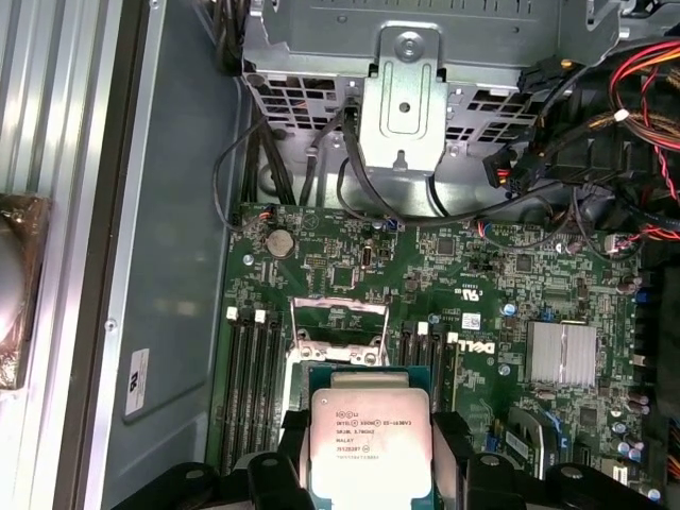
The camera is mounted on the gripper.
To grasp the finned heat sink located at x=560, y=353, what opening width is needed, in inches? Roughly is fine. Tell me briefly. Maybe 2 inches.
Any idea how far the finned heat sink located at x=560, y=353 is from the circuit board located at x=351, y=266, in inches? Roughly is fine. Tell me briefly. Estimated: 6 inches.
Which one's further back, the circuit board located at x=351, y=266 or the cpu located at x=371, y=442? Tell me briefly. The circuit board, it's more distant.
